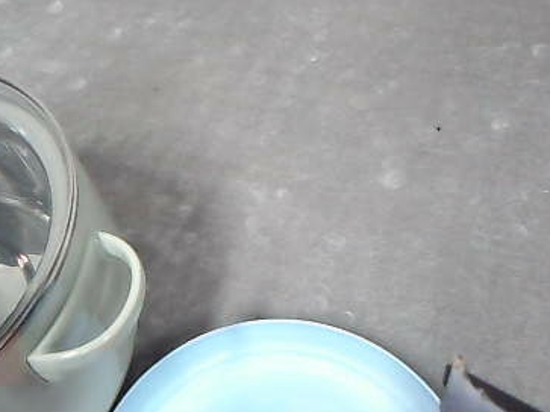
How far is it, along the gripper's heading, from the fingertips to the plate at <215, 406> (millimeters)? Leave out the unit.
220

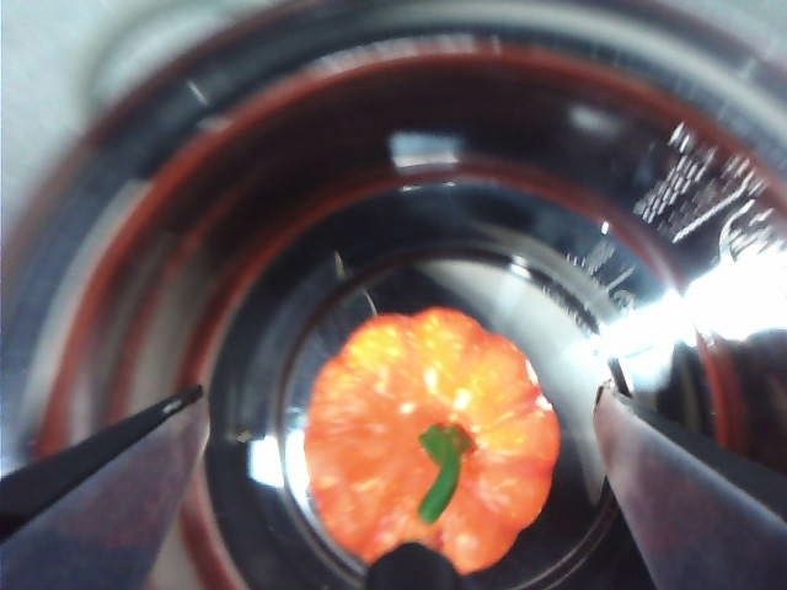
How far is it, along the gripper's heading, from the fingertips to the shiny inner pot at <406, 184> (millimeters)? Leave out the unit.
97

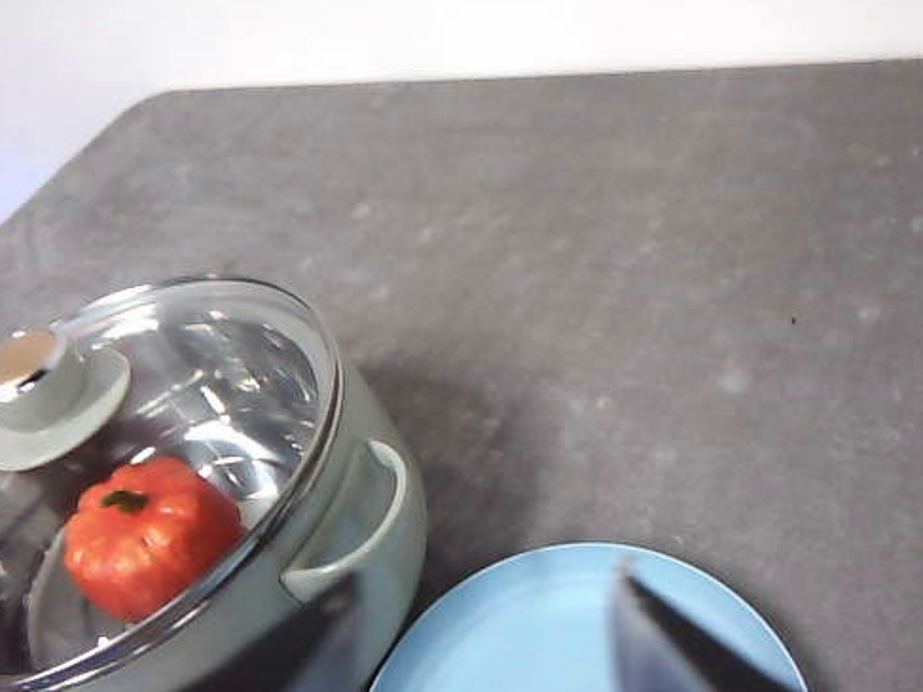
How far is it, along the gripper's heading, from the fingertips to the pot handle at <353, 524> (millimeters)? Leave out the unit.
209

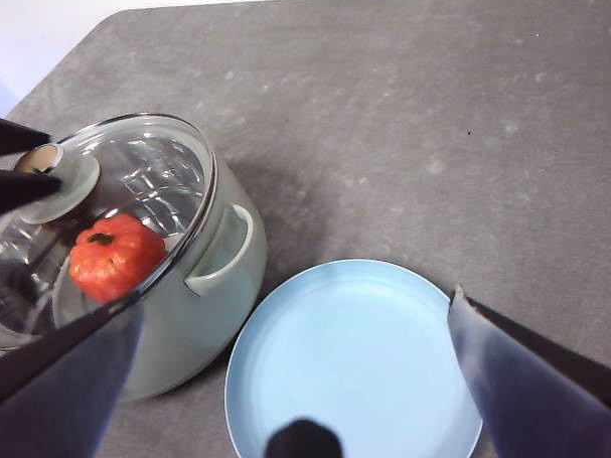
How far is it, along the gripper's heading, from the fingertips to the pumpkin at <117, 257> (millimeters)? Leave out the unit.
227

